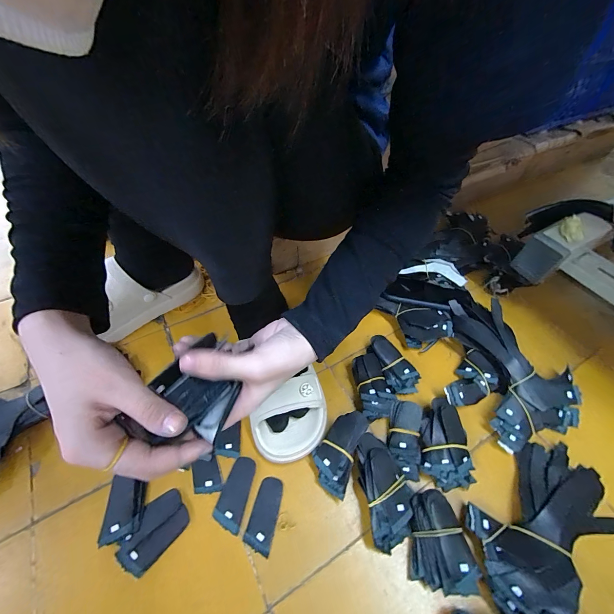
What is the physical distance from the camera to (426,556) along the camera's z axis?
31.8 centimetres

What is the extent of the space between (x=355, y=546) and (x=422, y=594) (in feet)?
0.25

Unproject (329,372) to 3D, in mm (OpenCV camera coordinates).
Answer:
(35, 103, 468)

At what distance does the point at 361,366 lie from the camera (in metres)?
0.44

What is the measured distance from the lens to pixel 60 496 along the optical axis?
352 mm

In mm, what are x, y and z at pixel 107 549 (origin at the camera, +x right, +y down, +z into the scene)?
(-223, 272, 332)

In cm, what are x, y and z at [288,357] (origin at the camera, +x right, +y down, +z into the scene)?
(-1.5, 4.1, 23.9)

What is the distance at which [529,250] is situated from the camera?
0.49 m

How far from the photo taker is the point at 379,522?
0.33 metres

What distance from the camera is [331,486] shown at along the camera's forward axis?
355 millimetres

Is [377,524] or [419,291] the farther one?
[419,291]

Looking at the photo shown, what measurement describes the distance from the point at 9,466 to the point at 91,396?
0.32 metres

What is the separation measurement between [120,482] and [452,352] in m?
0.50

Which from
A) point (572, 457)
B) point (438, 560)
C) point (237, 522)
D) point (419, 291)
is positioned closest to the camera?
point (438, 560)

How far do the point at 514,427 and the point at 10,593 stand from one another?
1.981ft

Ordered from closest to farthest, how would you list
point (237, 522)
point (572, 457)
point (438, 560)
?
point (438, 560)
point (237, 522)
point (572, 457)

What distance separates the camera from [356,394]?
449 mm

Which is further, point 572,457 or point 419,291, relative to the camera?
point 419,291

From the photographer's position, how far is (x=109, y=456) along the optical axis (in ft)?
0.61

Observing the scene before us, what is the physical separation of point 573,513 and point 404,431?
0.21 meters

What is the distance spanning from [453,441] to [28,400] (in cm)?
55.6

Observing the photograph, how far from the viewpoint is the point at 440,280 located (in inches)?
20.72

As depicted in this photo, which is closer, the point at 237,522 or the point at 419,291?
the point at 237,522
